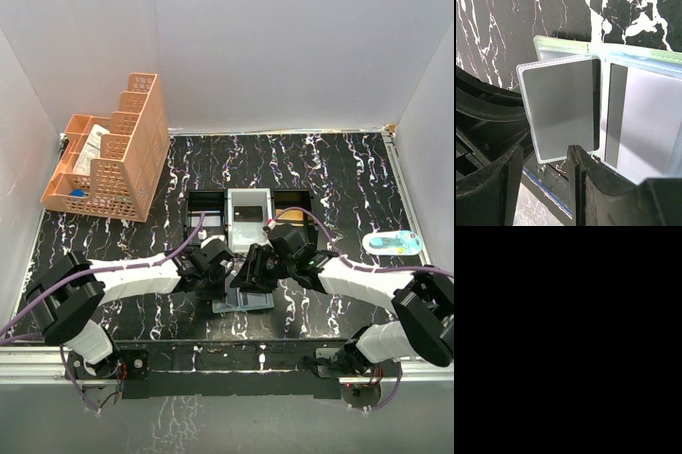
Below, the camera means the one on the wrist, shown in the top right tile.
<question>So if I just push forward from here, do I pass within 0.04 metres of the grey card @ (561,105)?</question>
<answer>yes</answer>
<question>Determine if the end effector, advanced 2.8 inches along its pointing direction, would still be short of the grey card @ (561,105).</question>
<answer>no</answer>
